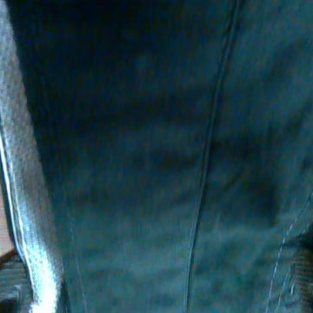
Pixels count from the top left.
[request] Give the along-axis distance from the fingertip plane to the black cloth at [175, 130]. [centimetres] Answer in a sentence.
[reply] The forward offset of the black cloth at [175, 130] from the gripper's fingertips along the gripper's axis is 0.7 cm.
